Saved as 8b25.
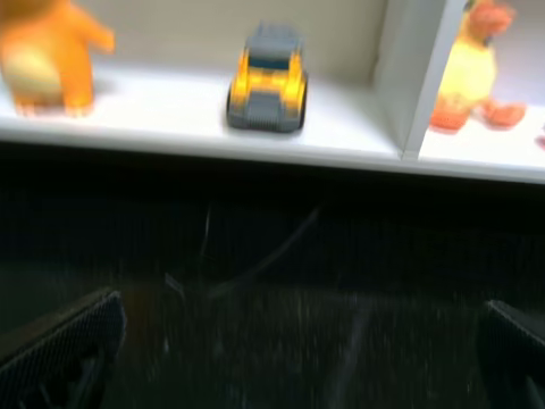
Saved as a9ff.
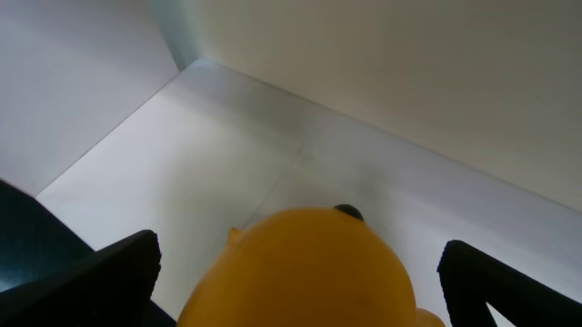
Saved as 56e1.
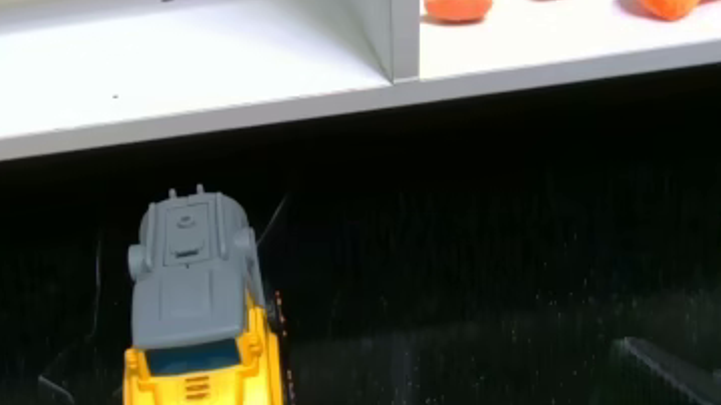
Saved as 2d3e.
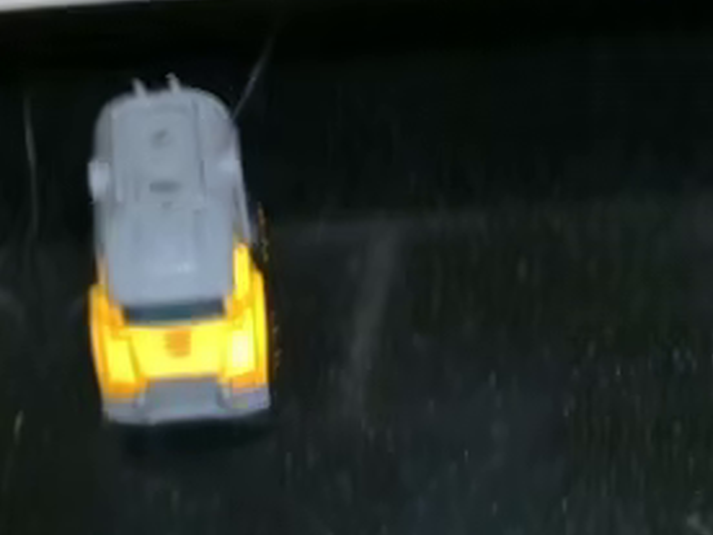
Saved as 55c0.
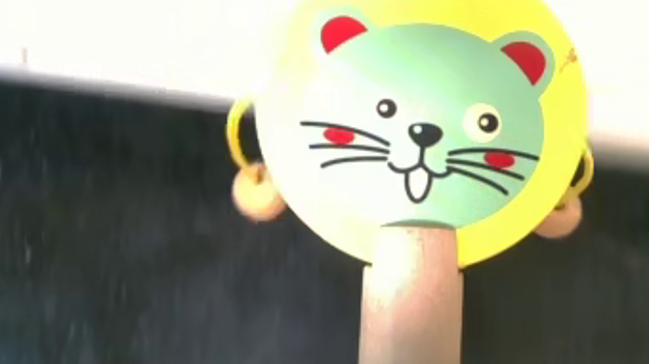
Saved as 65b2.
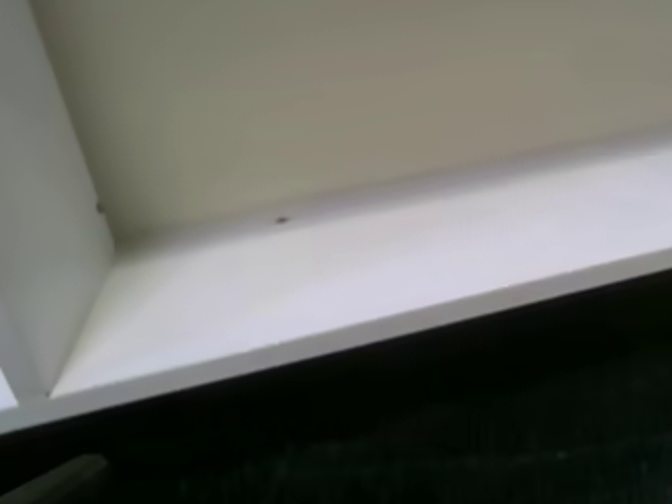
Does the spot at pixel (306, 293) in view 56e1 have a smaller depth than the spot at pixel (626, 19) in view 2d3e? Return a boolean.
True
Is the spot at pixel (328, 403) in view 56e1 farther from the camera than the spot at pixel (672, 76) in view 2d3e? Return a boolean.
False
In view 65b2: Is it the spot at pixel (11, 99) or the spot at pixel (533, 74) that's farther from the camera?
The spot at pixel (533, 74).
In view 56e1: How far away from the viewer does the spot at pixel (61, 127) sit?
Approx. 28.4 cm.
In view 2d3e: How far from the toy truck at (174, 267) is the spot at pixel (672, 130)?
Approx. 24.9 cm.
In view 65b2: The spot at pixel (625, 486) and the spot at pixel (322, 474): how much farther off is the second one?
Approx. 5.9 cm.
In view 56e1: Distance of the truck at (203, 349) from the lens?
Approx. 22.1 cm.
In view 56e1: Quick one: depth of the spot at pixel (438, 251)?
Approx. 35.7 cm.
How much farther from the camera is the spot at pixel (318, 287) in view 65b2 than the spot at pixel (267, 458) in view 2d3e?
6.7 cm.
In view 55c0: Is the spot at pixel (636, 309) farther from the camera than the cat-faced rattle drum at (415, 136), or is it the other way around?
The spot at pixel (636, 309).
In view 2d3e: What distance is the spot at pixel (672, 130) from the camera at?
Approx. 39.5 cm.
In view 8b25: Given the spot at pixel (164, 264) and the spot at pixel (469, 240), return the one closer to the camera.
The spot at pixel (164, 264).
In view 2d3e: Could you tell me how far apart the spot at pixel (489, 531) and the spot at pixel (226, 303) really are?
Approx. 12.1 cm.
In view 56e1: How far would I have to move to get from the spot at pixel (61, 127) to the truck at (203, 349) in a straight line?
Approx. 13.6 cm.
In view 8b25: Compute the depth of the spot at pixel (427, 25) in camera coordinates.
Approx. 26.5 cm.
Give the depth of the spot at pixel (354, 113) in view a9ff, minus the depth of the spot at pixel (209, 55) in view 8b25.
-19.1 cm.
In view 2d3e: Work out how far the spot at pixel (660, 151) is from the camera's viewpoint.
Approx. 38.8 cm.
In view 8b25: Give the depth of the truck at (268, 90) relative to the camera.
Approx. 29.5 cm.
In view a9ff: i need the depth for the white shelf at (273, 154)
Approx. 24.7 cm.
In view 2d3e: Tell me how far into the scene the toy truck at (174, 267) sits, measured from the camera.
Approx. 24.6 cm.
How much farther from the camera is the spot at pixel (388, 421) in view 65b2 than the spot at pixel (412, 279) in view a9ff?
18.5 cm.
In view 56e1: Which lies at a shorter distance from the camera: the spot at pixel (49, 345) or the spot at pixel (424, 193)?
The spot at pixel (49, 345).
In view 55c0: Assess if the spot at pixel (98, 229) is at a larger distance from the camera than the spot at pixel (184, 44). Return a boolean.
True
